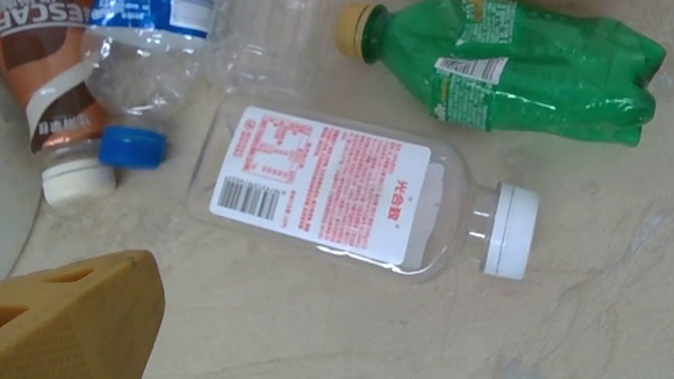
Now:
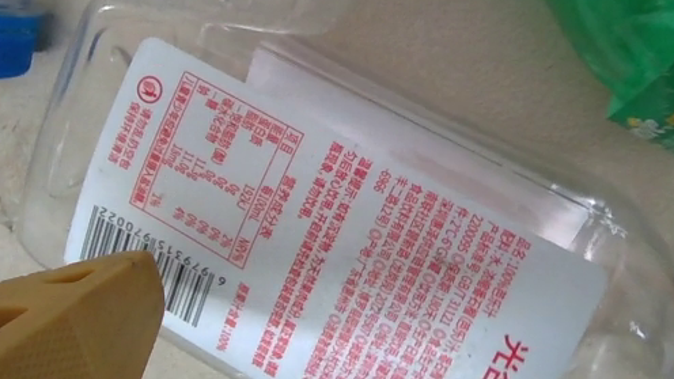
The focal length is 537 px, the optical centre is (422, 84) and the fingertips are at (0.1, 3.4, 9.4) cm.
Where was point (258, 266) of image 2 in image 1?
[299, 181]
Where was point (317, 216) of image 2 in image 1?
[320, 154]
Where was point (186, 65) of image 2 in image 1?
[264, 113]
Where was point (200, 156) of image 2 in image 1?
[272, 144]
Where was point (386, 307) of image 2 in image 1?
[351, 181]
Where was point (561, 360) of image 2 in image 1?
[420, 182]
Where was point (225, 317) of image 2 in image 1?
[285, 209]
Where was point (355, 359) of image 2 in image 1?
[342, 207]
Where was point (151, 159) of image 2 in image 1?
[251, 150]
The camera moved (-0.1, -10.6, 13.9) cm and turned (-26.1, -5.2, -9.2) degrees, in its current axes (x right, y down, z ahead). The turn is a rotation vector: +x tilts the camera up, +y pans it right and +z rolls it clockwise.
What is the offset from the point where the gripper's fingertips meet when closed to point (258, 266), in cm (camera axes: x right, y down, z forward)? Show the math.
Same point in image 1: (299, 181)
Lens distortion: small
Without the rotation = (299, 181) rotated by (26.1, 5.2, 9.2) degrees = (353, -85)
Shift in y = -85 - 266 = -351 px
Pixels from centre = -85 - 84 = -169 px
Depth = (focal length * move down - pixels from centre * move ahead) / shift = (537 * (-10.6) - (-169) * 13.9) / (-351) = (-5692.2 - (-2349.1)) / (-351) = -3343.1 / (-351) = 9.5 cm
Right of the camera = (x - centre x) * depth / focal length = (258 - 422) * 9.5 / 537 = -2.9 cm
Down from the camera = (y - centre y) * depth / focal length = (266 - 84) * 9.5 / 537 = 3.2 cm
From the fingertips = (right, down, depth) - fingertips = (-2.9, 3.2, 9.5) - (0.1, 3.4, 9.4) = (-3.0, -0.2, 0.1) cm
Is that point where the fingertips would close? maybe
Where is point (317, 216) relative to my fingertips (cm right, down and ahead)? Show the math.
Same point in image 1: (320, 154)
Lens distortion: small
Without the rotation = (320, 154) rotated by (26.1, 5.2, 9.2) degrees = (377, -110)
Shift in y = -110 - 216 = -326 px
Pixels from centre = -110 - 84 = -194 px
Depth = (focal length * move down - pixels from centre * move ahead) / shift = (537 * (-10.6) - (-194) * 13.9) / (-326) = (-5692.2 - (-2696.6)) / (-326) = -2995.6 / (-326) = 9.2 cm
Right of the camera = (x - centre x) * depth / focal length = (317 - 422) * 9.2 / 537 = -1.8 cm
Down from the camera = (y - centre y) * depth / focal length = (216 - 84) * 9.2 / 537 = 2.3 cm
From the fingertips = (right, down, depth) - fingertips = (-1.8, 2.3, 9.2) - (0.1, 3.4, 9.4) = (-1.9, -1.1, -0.2) cm
Is that point where the fingertips would close? maybe
